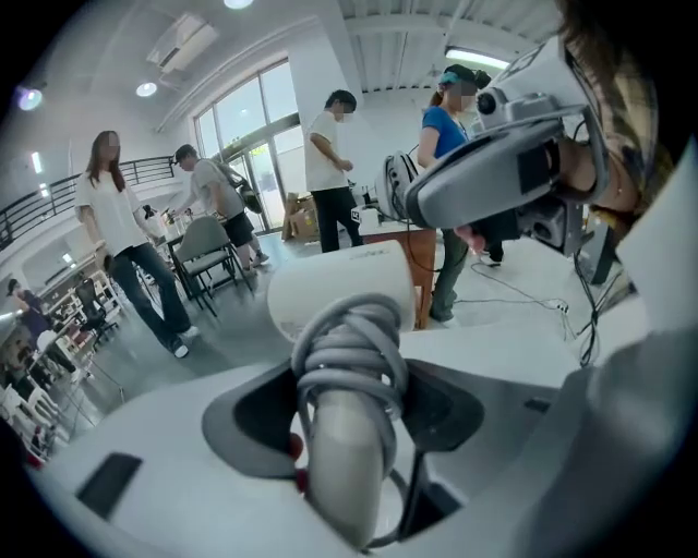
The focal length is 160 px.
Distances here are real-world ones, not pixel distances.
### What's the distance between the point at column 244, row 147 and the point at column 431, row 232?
487.7 cm

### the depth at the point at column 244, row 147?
307.4 cm

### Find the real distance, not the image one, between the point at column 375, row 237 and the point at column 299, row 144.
383.2 cm

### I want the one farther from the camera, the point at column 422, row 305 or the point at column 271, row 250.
the point at column 271, row 250

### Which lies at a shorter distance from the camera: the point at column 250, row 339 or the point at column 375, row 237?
the point at column 375, row 237

